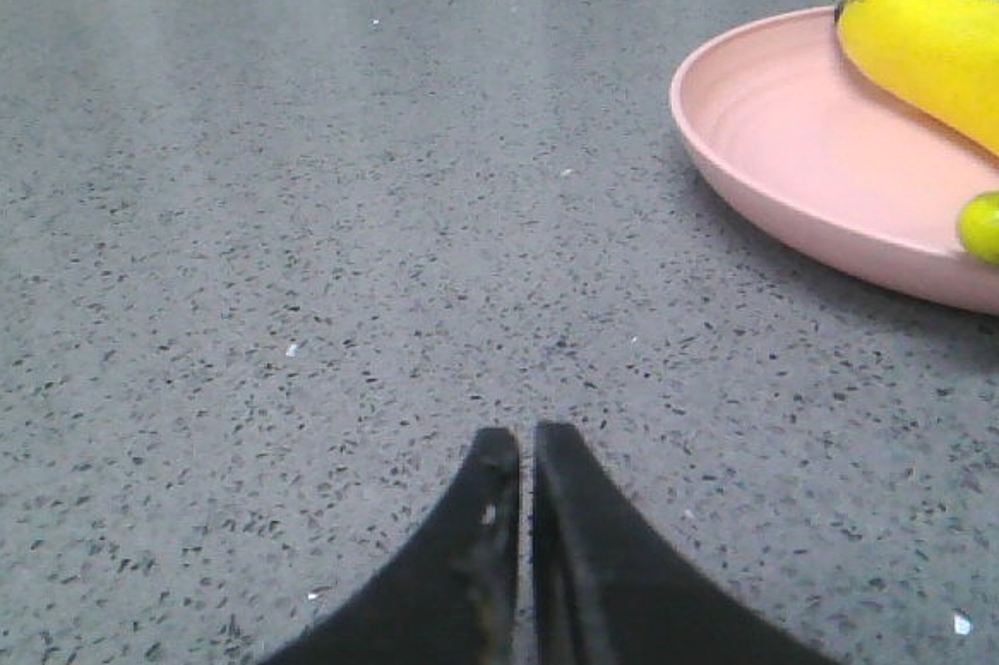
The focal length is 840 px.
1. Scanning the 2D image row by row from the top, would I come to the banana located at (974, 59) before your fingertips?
Yes
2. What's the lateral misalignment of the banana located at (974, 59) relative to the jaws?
Right by 144 millimetres
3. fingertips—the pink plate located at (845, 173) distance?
207 millimetres
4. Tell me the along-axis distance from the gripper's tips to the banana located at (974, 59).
174 millimetres
